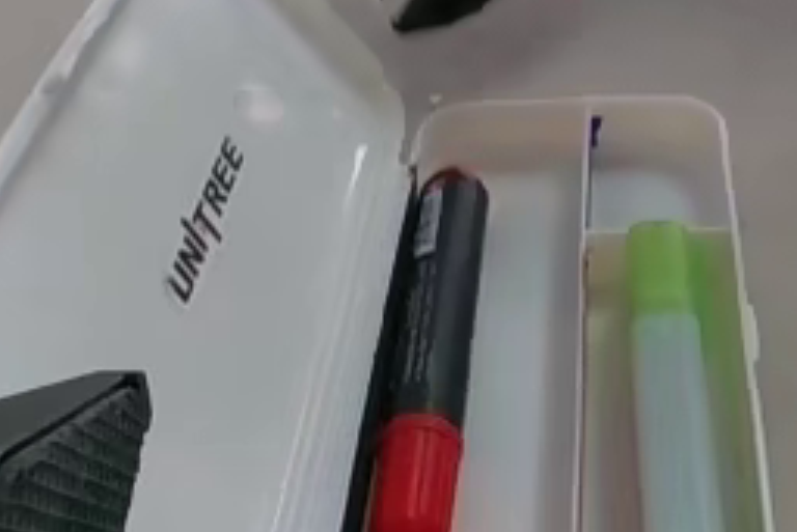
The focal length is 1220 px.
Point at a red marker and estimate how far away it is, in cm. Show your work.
Location: (409, 527)
Opposite edges: (394, 368), (468, 378)
Size in the image = √((468 − 394)² + (378 − 368)²) = 75 px
Actual size ≈ 1.6 cm
Depth = focal length × actual size ÷ size in the image = 1220 × 1.6 ÷ 75 = 26.0 cm
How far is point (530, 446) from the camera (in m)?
0.267
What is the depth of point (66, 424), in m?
0.085
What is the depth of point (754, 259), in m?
0.306
